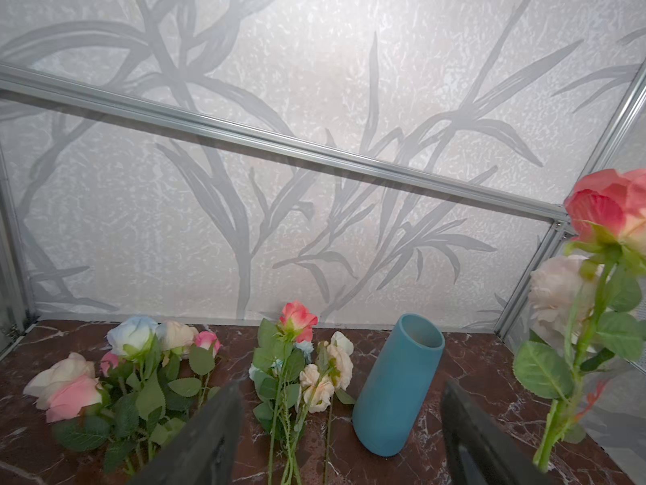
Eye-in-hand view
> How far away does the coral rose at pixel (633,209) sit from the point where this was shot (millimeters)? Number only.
179
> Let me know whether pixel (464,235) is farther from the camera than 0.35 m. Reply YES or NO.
YES.
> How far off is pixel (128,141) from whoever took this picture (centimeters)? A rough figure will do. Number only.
48
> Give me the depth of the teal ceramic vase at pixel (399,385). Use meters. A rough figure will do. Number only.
0.39
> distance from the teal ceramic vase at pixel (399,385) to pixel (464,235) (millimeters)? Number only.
458
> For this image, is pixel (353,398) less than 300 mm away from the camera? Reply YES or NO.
NO.
